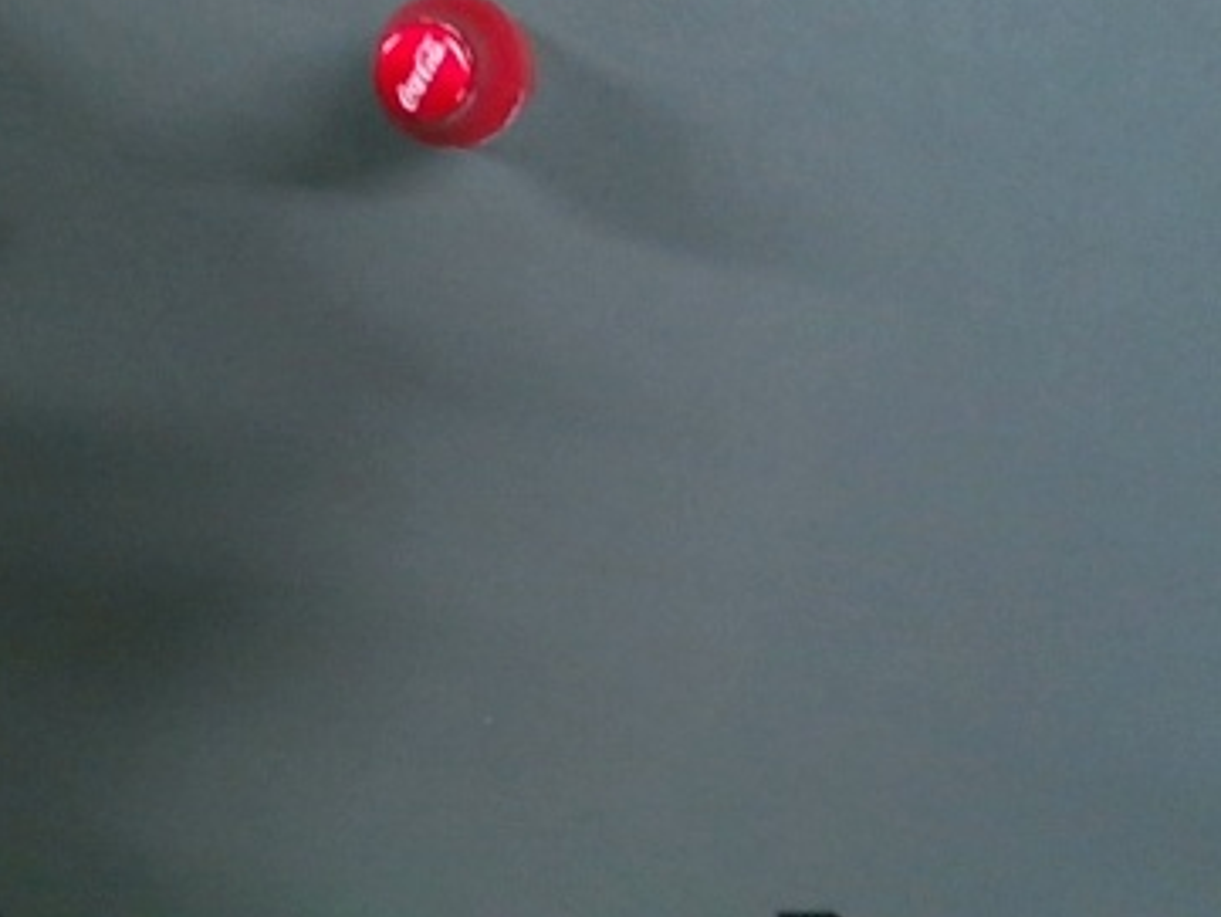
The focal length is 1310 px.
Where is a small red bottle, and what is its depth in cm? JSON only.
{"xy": [454, 55], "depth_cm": 36.8}
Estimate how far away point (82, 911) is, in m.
0.664
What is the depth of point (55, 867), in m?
0.657
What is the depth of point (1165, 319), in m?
0.552
